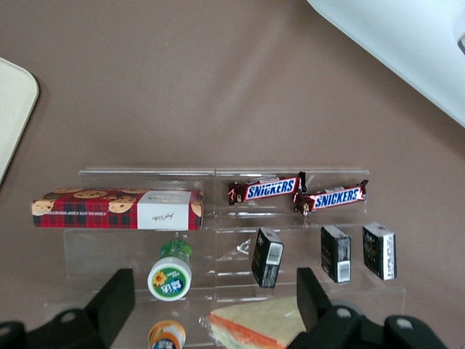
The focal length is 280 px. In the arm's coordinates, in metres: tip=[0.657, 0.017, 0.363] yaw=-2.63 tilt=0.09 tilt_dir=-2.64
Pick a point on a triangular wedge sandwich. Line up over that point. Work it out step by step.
Triangular wedge sandwich: pixel (261, 323)
Spot straight below the gripper: (213, 178)
Offset right in the picture: about 0.056 m
Offset up in the picture: about -0.158 m
Picture right, in the arm's axes = (cos(yaw), sin(yaw)) = (cos(-2.63), sin(-2.63)) = (-0.872, -0.490)
Picture up, in the arm's axes = (-sin(yaw), cos(yaw)) = (0.490, -0.872)
Move = offset right * picture right + offset up * picture up = 0.056 * (-0.872, -0.490) + (-0.158) * (0.490, -0.872) = (-0.126, 0.110) m
New position = tip + move = (0.657, 0.017) + (-0.126, 0.110) = (0.531, 0.127) m
Length of the move = sqrt((-0.126)^2 + 0.110^2) = 0.167 m
Lined up already (within 0.02 m)? 0.167 >= 0.02, so no
